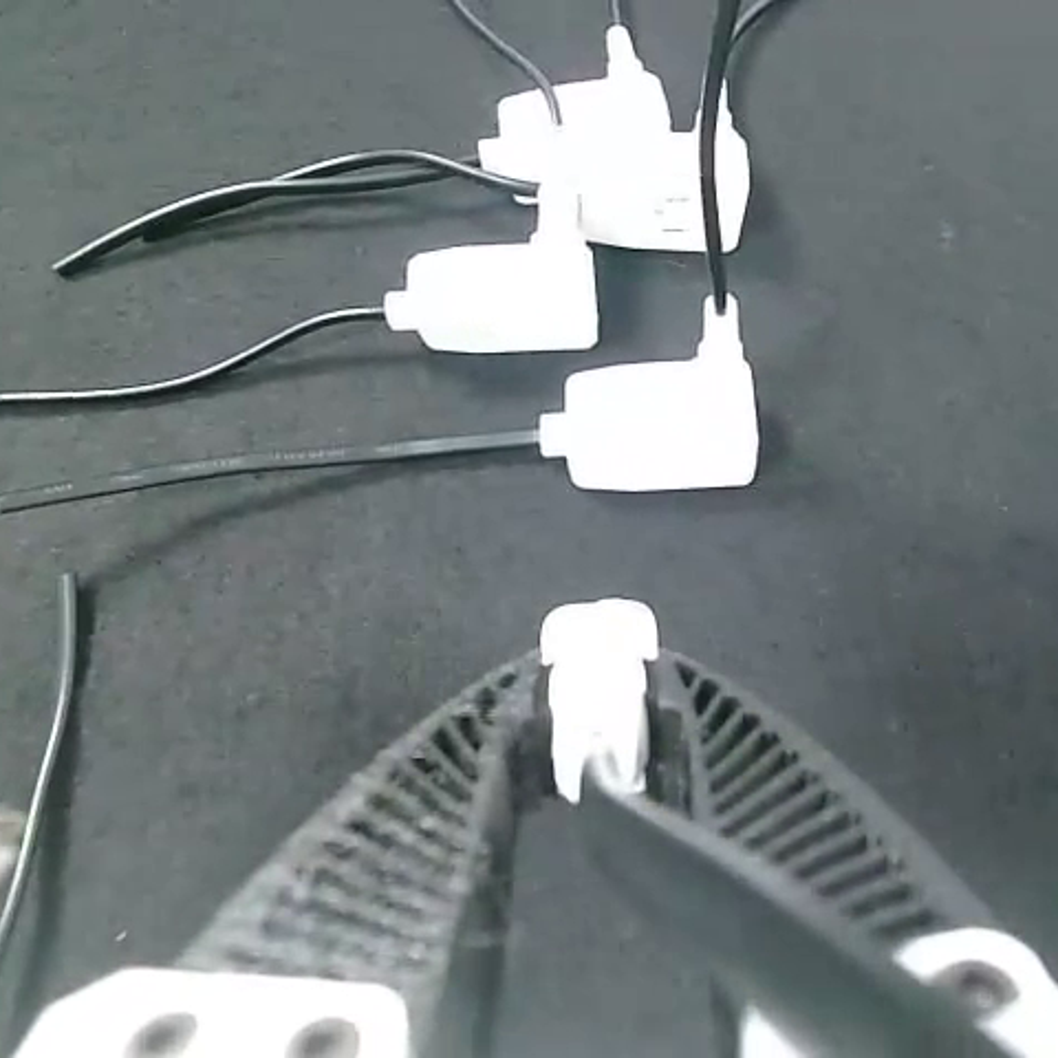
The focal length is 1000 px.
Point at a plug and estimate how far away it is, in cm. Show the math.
Position in the image: (596, 640)
Edge pixels: (550, 705), (646, 694)
Apparent size = sqrt((646 - 550)**2 + (705 - 694)**2) = 97 px
Real size ~ 1.2 cm
Depth = focal length * real size / apparent size = 1000 * 1.2 / 97 = 12.4 cm
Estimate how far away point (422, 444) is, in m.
0.259
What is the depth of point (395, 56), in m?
0.307
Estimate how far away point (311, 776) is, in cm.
23.1
